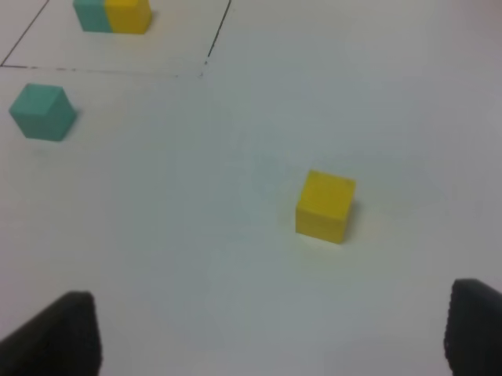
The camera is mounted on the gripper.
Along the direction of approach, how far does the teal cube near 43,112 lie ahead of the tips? 35.4cm from the fingertips.
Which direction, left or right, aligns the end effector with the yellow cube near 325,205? It's right for the yellow cube near 325,205.
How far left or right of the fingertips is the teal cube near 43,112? Roughly 18.9cm left for the teal cube near 43,112.
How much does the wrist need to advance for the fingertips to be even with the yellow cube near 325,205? 23.7cm more.
